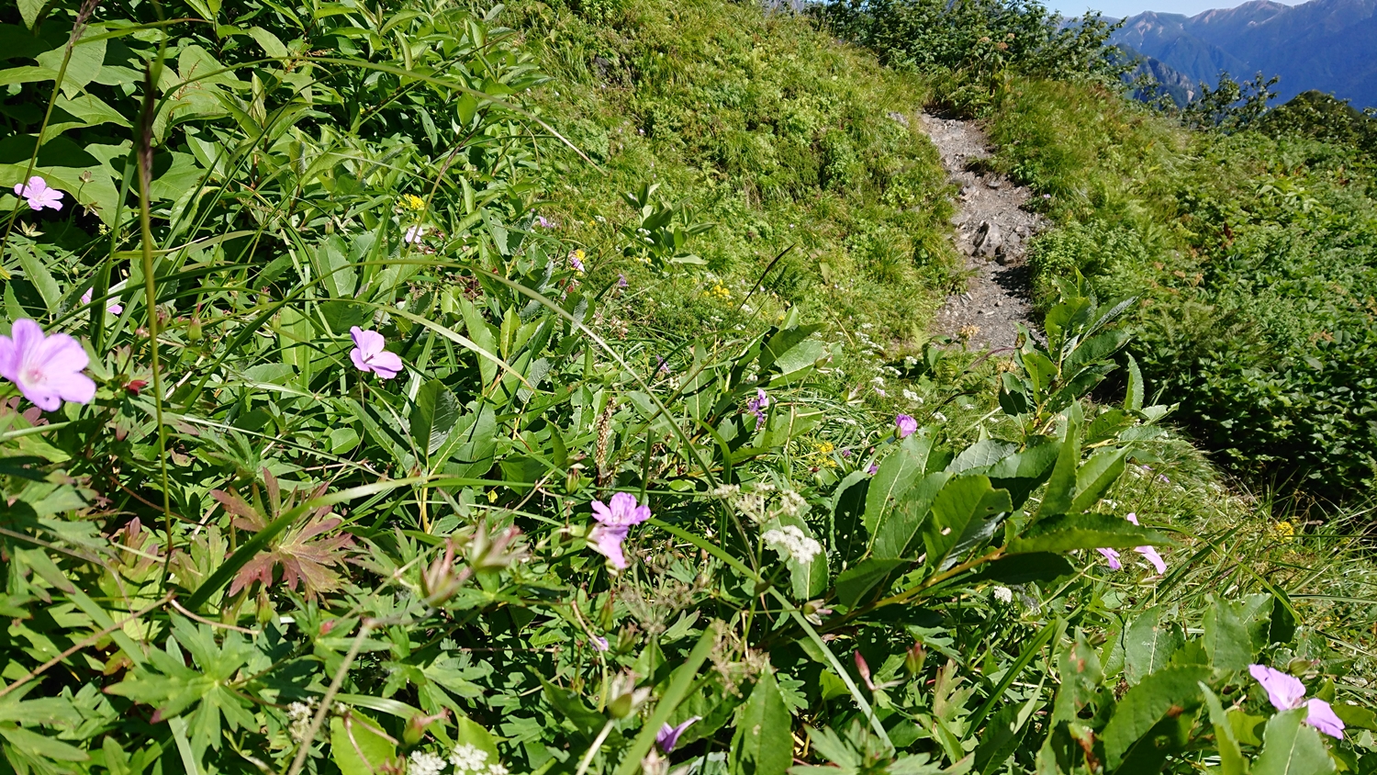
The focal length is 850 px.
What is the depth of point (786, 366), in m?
0.512
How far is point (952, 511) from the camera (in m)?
0.358
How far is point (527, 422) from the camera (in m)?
0.511
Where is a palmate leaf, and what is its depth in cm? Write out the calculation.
Location: (289, 545)
Opposite edges: (211, 496), (339, 577)
Apparent size = √((339 − 211)² + (577 − 496)²) = 151 px
Real size ≈ 6.5 cm
Distance = focal length × real size / apparent size = 850 × 6.5 / 151 = 36.6 cm
